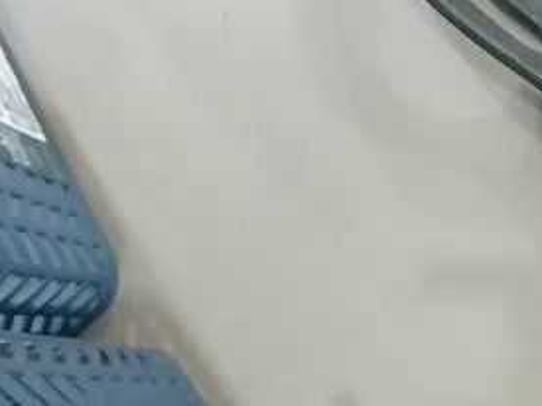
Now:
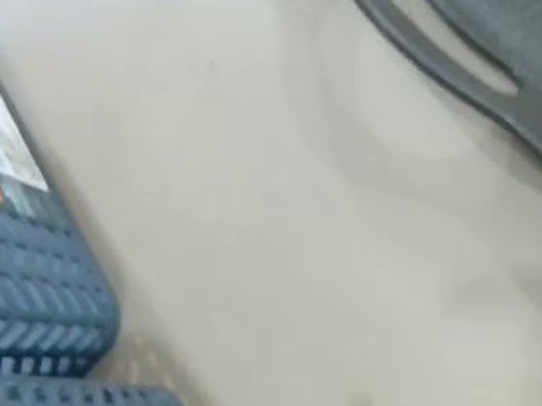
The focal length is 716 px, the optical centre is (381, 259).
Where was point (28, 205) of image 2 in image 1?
[25, 156]
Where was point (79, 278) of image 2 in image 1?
[76, 233]
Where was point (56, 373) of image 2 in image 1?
[48, 332]
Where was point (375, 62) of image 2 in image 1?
[397, 18]
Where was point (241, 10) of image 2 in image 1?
out of view
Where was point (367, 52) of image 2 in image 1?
[389, 7]
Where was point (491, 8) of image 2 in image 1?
out of view
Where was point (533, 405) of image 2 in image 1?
out of view
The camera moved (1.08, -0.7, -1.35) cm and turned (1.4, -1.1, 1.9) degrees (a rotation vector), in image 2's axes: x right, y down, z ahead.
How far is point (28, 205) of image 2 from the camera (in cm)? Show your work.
In image 1: (25, 156)
Lens distortion: too large to triangulate
Estimated depth ≈ 27.2 cm
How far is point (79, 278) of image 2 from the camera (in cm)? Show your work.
In image 1: (76, 233)
Lens distortion: too large to triangulate
Estimated depth ≈ 27.6 cm
